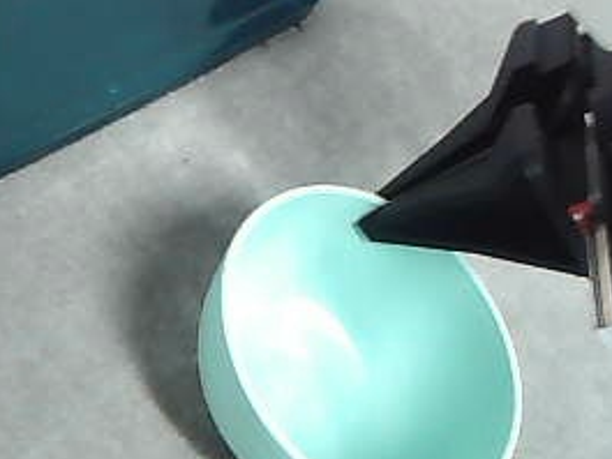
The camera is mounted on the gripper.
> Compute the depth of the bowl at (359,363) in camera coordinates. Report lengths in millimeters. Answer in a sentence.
The bowl at (359,363) appears at a camera distance of 408 millimeters.
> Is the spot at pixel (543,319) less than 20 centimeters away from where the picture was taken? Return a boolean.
False
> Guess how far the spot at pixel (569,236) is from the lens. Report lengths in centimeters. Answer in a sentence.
The spot at pixel (569,236) has a depth from the camera of 33.9 centimeters.
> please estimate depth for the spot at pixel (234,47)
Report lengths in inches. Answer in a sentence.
The estimated depth of the spot at pixel (234,47) from the camera is 17.9 inches.
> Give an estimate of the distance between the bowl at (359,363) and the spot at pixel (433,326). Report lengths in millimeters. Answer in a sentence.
The straight-line distance between the bowl at (359,363) and the spot at pixel (433,326) is 34 millimeters.
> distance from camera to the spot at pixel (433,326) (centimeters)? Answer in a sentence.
Seen from the camera, the spot at pixel (433,326) lies at a depth of 39.3 centimeters.
